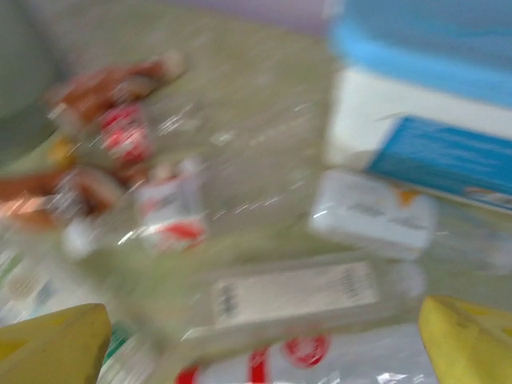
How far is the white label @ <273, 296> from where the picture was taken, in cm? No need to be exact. 24
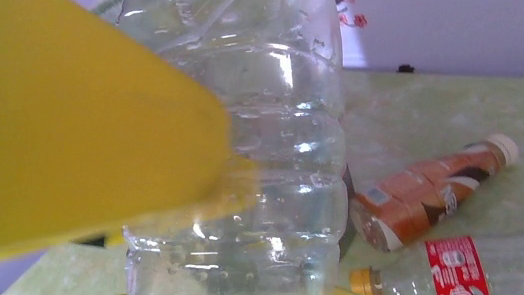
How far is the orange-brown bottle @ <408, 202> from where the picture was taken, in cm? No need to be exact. 33
